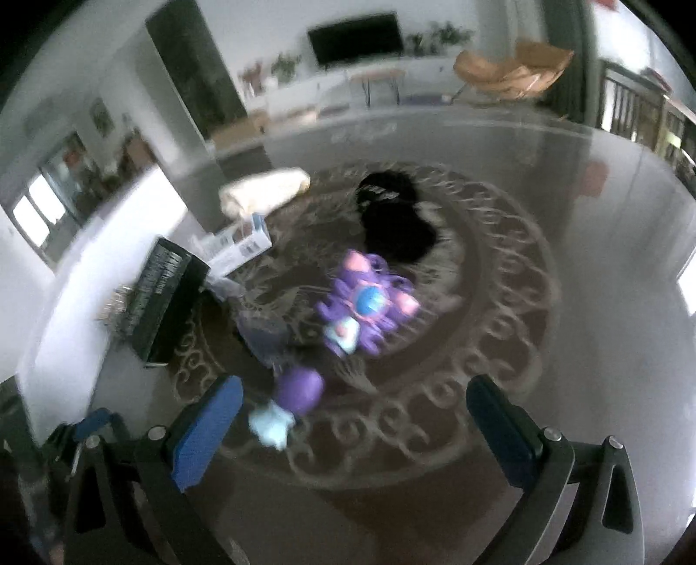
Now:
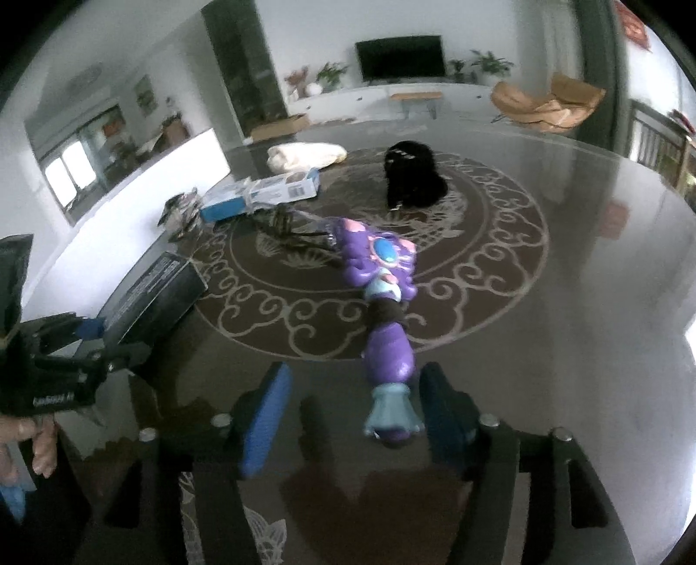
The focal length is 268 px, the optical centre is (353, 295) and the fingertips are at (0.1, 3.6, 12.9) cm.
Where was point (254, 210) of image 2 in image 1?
[211, 286]
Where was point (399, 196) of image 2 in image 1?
[381, 253]
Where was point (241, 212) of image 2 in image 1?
[201, 289]
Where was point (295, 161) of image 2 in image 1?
[251, 204]
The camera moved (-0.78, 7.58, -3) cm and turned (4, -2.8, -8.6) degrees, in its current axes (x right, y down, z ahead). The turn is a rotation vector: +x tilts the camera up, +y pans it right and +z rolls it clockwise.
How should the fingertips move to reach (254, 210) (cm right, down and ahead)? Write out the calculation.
Same point in image 1: (211, 286)
Lens distortion: large, but it mostly cancels out here
With the camera's turn undone = (211, 286) rotated by (-4, 2.8, 8.6) degrees = (229, 285)
Disparity in y = 285 - 210 = 75 px
Pixels from centre = 285 - 295 = -10 px
Depth = (focal length · move down - pixels from centre · move ahead) / disparity = (268 · 7.58 - (-10) · (-3)) / 75 = (2031.44 - 30) / 75 = 2001.44 / 75 = 26.7 cm
Right of the camera ≈ -10.8 cm
Down from the camera ≈ -9.3 cm
From the fingertips = (right, down, depth) - fingertips = (-10.8, -9.3, 26.7) - (0.1, 3.6, 12.9) = (-10.9, -12.9, 13.8) cm
Between the fingers? no
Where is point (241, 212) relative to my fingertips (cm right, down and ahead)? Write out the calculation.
Same point in image 1: (201, 289)
Lens distortion: large, but it mostly cancels out here
With the camera's turn undone = (201, 289) rotated by (-4, 2.8, 8.6) degrees = (219, 286)
Disparity in y = 286 - 212 = 74 px
Pixels from centre = 286 - 295 = -9 px
Depth = (focal length · move down - pixels from centre · move ahead) / disparity = (268 · 7.58 - (-9) · (-3)) / 74 = (2031.44 - 27) / 74 = 2004.44 / 74 = 27.1 cm
Right of the camera ≈ -12.5 cm
Down from the camera ≈ -9.3 cm
From the fingertips = (right, down, depth) - fingertips = (-12.5, -9.3, 27.1) - (0.1, 3.6, 12.9) = (-12.6, -12.9, 14.2) cm
Between the fingers? no
